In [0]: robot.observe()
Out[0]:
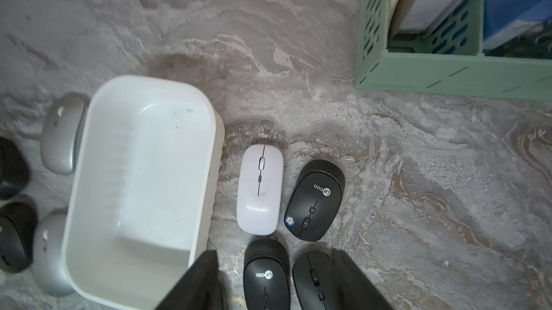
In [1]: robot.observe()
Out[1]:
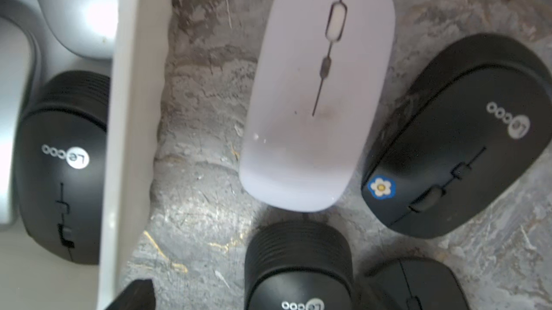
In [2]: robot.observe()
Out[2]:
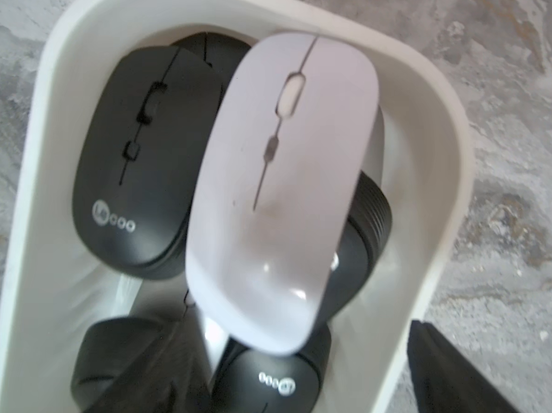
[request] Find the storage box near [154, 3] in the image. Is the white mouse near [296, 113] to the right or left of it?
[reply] right
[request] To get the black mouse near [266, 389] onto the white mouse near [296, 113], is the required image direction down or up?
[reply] up
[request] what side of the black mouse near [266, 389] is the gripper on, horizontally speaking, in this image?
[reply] right
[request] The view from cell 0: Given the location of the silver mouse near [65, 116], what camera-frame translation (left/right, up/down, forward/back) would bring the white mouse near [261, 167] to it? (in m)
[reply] left: 0.304, up: 0.067, forward: 0.049
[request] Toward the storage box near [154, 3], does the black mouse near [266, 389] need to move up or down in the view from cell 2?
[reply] up
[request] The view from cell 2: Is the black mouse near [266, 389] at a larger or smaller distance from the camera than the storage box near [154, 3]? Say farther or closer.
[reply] farther
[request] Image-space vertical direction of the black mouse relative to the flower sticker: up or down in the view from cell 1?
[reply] up
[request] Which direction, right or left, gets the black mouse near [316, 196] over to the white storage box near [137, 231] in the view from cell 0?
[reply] left
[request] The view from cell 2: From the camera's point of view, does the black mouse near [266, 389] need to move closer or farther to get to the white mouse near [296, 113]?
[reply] closer
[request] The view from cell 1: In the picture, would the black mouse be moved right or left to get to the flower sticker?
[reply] left
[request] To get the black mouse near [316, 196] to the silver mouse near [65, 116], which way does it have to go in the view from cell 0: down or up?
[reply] up
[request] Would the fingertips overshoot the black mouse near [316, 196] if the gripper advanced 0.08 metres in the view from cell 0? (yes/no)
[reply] no
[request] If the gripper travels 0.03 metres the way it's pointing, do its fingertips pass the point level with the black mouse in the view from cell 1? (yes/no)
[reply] no
